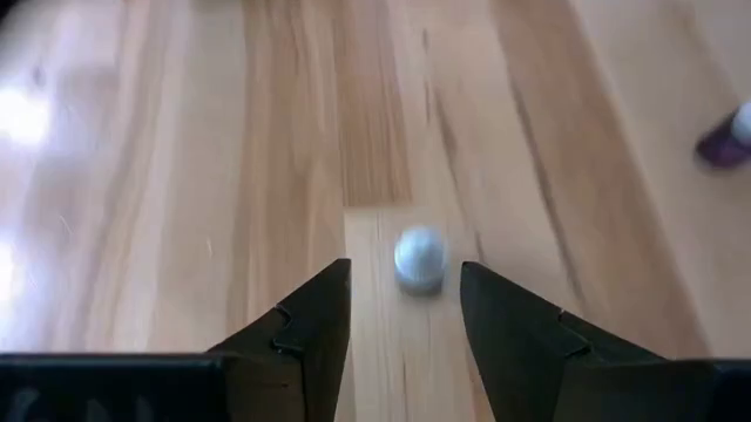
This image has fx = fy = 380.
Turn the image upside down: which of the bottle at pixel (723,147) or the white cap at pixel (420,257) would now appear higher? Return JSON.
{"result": "the white cap"}

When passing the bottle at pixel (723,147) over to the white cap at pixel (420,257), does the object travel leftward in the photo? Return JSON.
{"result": "yes"}

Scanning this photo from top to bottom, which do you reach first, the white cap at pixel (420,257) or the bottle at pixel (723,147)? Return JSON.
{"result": "the bottle"}

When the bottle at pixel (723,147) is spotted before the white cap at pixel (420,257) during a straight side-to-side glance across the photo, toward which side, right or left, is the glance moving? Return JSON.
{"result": "left"}

